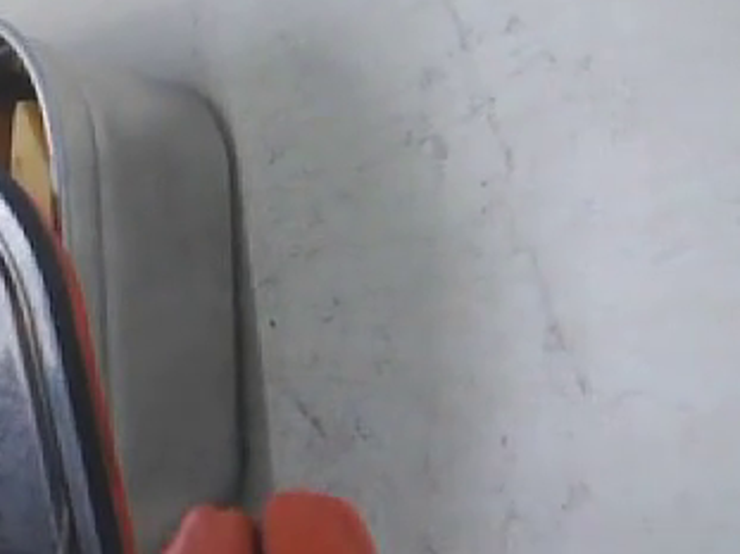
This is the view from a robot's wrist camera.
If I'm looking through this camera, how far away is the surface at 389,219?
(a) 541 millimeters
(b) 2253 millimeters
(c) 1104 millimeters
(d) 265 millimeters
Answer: d
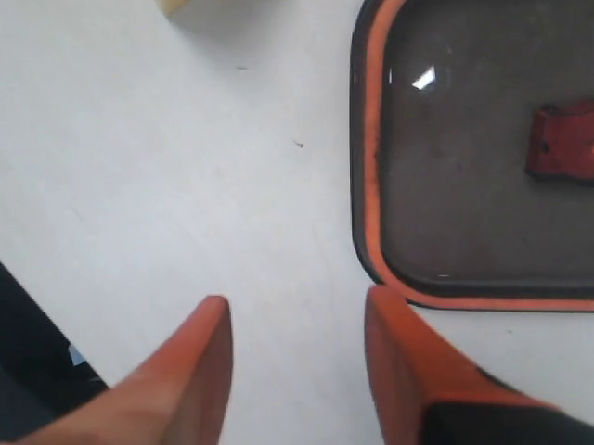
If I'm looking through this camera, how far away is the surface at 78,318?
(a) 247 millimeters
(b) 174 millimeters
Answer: a
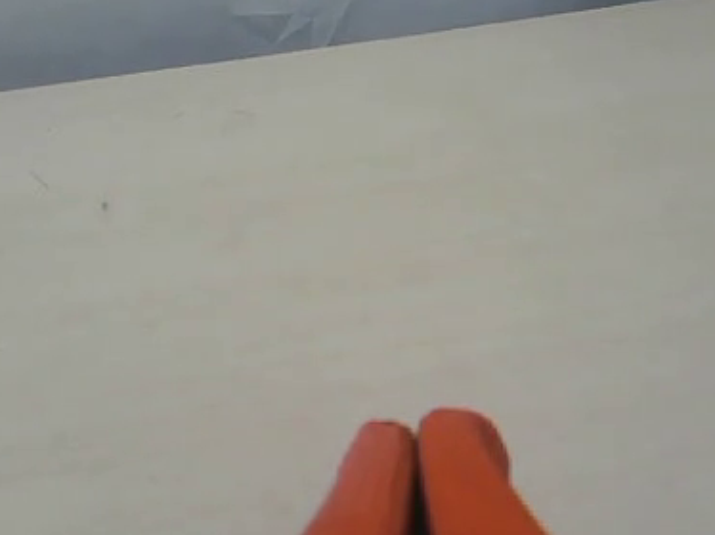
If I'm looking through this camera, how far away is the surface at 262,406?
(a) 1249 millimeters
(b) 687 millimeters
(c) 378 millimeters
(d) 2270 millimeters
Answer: c
